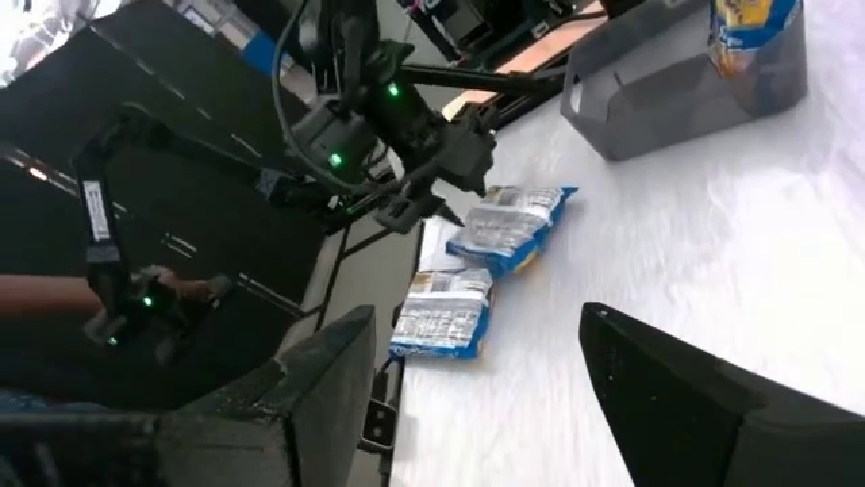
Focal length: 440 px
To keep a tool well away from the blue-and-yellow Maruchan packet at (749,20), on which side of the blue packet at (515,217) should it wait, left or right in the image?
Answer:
Left.
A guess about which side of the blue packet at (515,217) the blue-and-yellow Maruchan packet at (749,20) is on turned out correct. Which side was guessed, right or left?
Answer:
Right.
